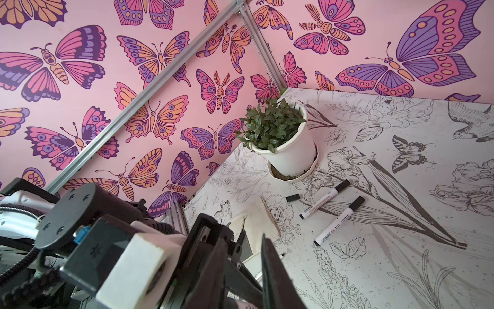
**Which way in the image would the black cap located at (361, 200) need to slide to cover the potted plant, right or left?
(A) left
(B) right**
(A)

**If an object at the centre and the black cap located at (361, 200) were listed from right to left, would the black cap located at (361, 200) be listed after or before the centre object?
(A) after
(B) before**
(B)

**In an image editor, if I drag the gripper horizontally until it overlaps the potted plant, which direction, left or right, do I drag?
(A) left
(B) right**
(B)

